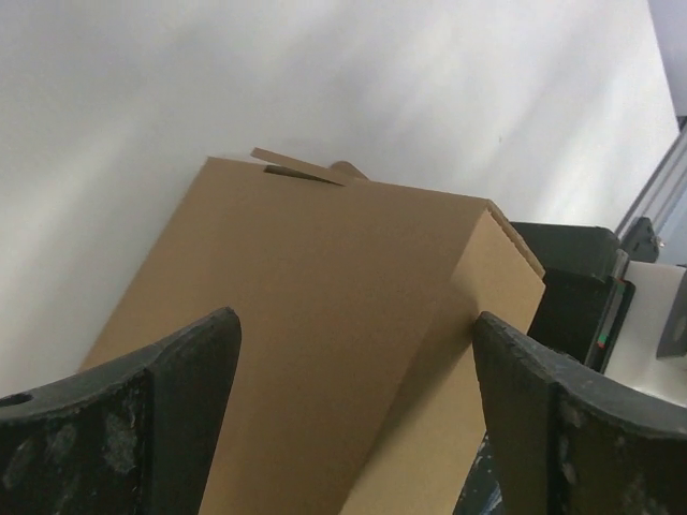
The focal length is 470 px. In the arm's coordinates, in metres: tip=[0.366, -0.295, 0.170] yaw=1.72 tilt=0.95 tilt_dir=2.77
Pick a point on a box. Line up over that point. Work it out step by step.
Box: at (326, 302)
Where the gripper would land: (213, 265)
Gap right in the picture ≈ -0.011 m, after correcting for the viewing angle (in raw pixels, the point is right of the landing spot)
Gap up in the picture ≈ 0.006 m, after correcting for the viewing angle (in raw pixels, the point is below the landing spot)
Picture right, in the arm's axes = (cos(yaw), sin(yaw)) = (cos(1.72), sin(1.72)) = (-0.149, 0.989)
Picture up, in the arm's axes = (-sin(yaw), cos(yaw)) = (-0.989, -0.149)
Move = gap right * picture right + gap up * picture up = -0.011 * (-0.149, 0.989) + 0.006 * (-0.989, -0.149) = (-0.004, -0.012) m
Goal = tip + move = (0.366, -0.295) + (-0.004, -0.012) = (0.362, -0.307) m
Distance to move = sqrt((-0.004)^2 + (-0.012)^2) = 0.013 m
Lined up to begin with (within 0.02 m)? 0.013 < 0.02, so yes
